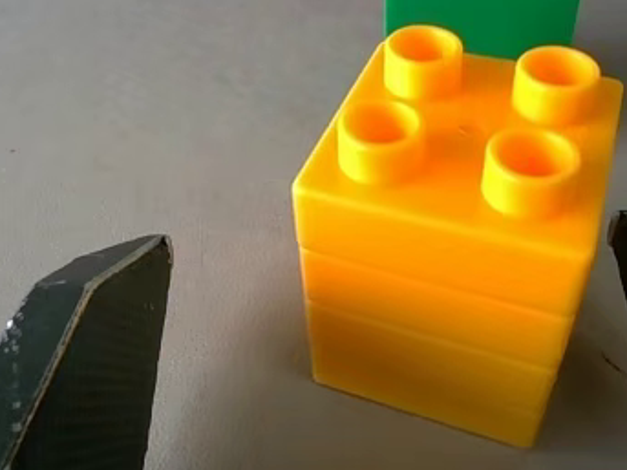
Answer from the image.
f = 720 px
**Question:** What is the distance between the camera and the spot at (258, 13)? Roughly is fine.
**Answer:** 183 millimetres

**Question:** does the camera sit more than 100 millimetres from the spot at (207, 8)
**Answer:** Yep

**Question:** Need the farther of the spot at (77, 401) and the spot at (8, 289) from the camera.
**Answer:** The spot at (8, 289)

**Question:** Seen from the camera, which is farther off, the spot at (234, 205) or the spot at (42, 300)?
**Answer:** The spot at (234, 205)

